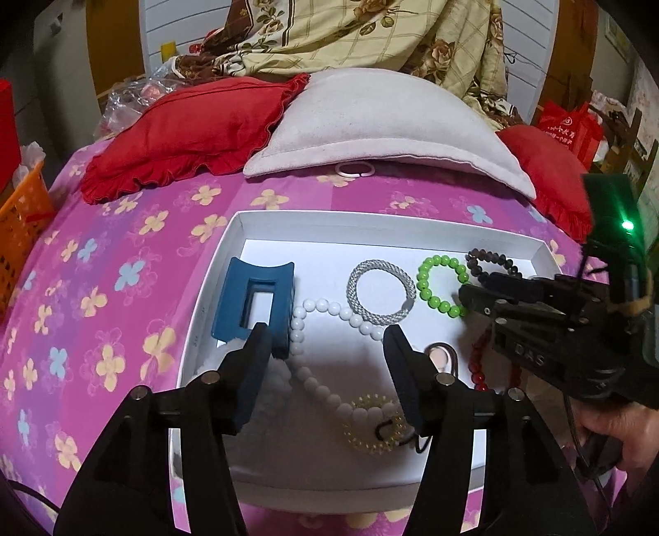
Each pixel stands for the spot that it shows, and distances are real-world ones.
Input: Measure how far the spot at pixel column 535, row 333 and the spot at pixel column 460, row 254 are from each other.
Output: 14.9 centimetres
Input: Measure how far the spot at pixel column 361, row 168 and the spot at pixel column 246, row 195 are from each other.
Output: 15.4 centimetres
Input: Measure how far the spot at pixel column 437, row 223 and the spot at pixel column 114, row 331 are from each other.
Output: 30.9 centimetres
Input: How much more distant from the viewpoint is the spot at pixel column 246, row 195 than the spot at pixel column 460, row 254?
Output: 3.8 centimetres
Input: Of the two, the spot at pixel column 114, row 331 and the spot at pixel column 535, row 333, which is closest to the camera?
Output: The spot at pixel column 535, row 333
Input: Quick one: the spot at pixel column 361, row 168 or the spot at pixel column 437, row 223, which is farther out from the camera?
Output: The spot at pixel column 361, row 168
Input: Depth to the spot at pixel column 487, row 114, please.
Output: 66.2 centimetres
